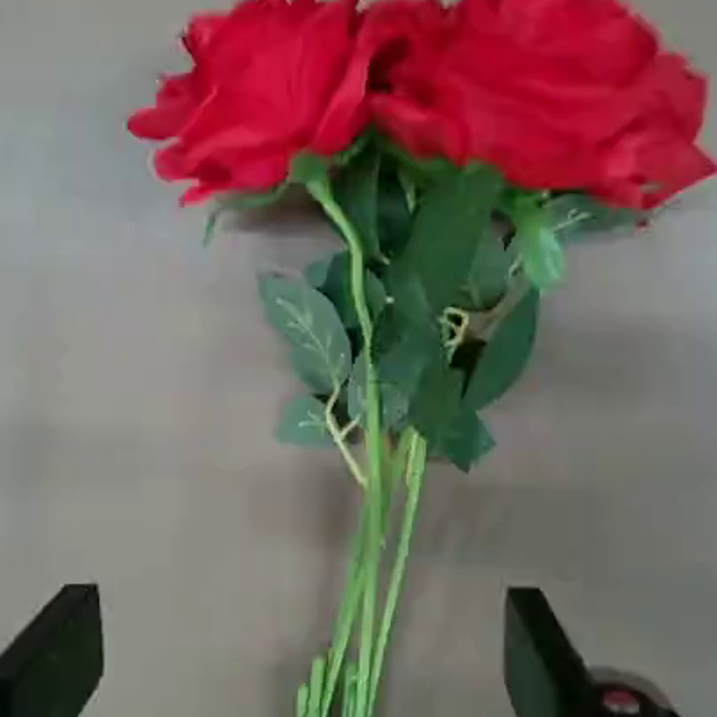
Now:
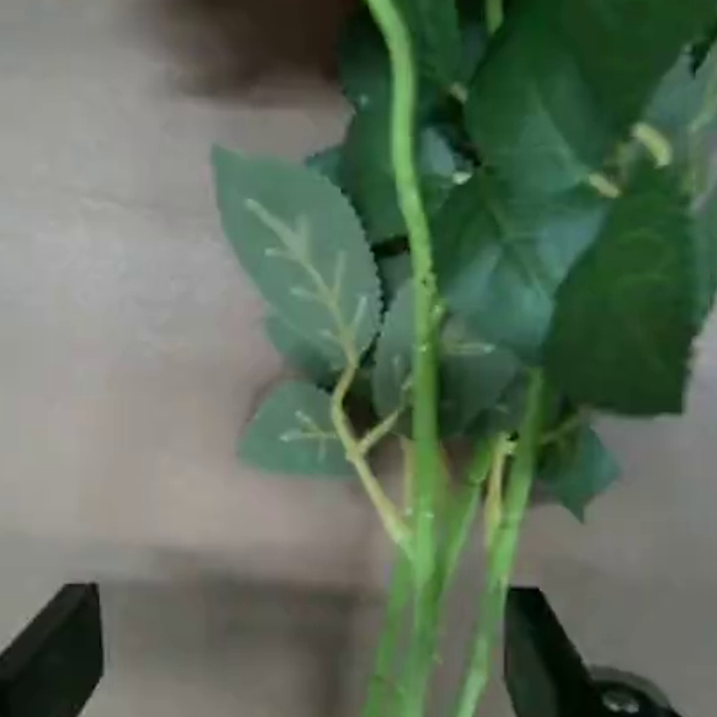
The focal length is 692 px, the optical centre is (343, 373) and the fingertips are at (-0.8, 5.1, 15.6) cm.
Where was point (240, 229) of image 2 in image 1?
[273, 312]
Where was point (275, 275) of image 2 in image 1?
[293, 336]
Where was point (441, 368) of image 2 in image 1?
[380, 394]
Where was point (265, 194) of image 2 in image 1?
[287, 296]
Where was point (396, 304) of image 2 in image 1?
[358, 359]
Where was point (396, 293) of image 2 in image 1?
[358, 353]
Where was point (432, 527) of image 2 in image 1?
[379, 478]
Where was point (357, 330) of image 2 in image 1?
[339, 371]
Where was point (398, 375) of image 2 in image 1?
[360, 396]
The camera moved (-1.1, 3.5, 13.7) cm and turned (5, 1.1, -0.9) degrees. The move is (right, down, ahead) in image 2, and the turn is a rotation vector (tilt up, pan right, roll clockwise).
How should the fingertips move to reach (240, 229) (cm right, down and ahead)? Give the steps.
In image 1: (273, 312)
Lens distortion: small
Corrected for the turn = (273, 312) rotated by (-5, -1.1, 0.9) degrees = (260, 371)
Disparity in y = 371 - 229 = 142 px
Pixels from centre = 371 - 373 = -2 px
Depth = (focal length * move down - pixels from centre * move ahead) / disparity = (692 * 3.5 - (-2) * 13.7) / 142 = (2422 - (-27.4)) / 142 = 2449.4 / 142 = 17.2 cm
Right of the camera = (x - centre x) * depth / focal length = (240 - 343) * 17.2 / 692 = -2.6 cm
Down from the camera = (y - centre y) * depth / focal length = (229 - 373) * 17.2 / 692 = -3.6 cm
From the fingertips = (right, down, depth) - fingertips = (-2.6, -3.6, 17.2) - (-0.8, 5.1, 15.6) = (-1.8, -8.7, 1.6) cm
Is that point where the fingertips would close? no
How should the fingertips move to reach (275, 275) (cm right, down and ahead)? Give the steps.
In image 1: (293, 336)
Lens distortion: small
Corrected for the turn = (293, 336) rotated by (-5, -1.1, 0.9) degrees = (280, 396)
Disparity in y = 396 - 275 = 121 px
Pixels from centre = 396 - 373 = 23 px
Depth = (focal length * move down - pixels from centre * move ahead) / disparity = (692 * 3.5 - 23 * 13.7) / 121 = (2422 - 315.1) / 121 = 2106.9 / 121 = 17.4 cm
Right of the camera = (x - centre x) * depth / focal length = (275 - 343) * 17.4 / 692 = -1.7 cm
Down from the camera = (y - centre y) * depth / focal length = (275 - 373) * 17.4 / 692 = -2.5 cm
From the fingertips = (right, down, depth) - fingertips = (-1.7, -2.5, 17.4) - (-0.8, 5.1, 15.6) = (-0.9, -7.6, 1.8) cm
Is that point where the fingertips would close? no
